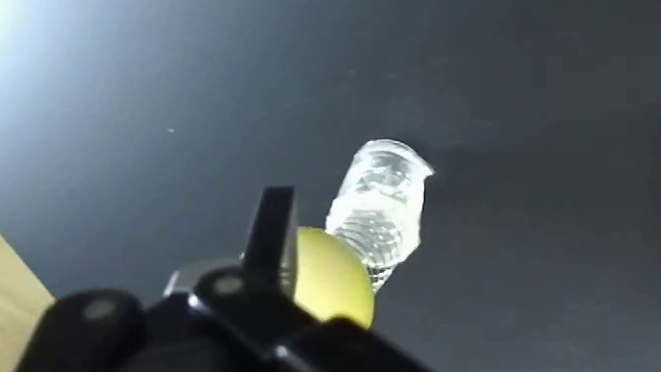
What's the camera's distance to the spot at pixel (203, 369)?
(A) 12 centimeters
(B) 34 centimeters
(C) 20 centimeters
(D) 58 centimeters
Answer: (A) 12 centimeters
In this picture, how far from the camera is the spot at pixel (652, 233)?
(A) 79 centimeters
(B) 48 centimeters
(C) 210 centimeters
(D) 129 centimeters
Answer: (B) 48 centimeters
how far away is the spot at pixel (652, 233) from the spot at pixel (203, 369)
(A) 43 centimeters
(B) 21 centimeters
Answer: (A) 43 centimeters
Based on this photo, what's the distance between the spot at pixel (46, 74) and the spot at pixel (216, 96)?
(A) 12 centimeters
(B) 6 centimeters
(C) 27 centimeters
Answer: (A) 12 centimeters
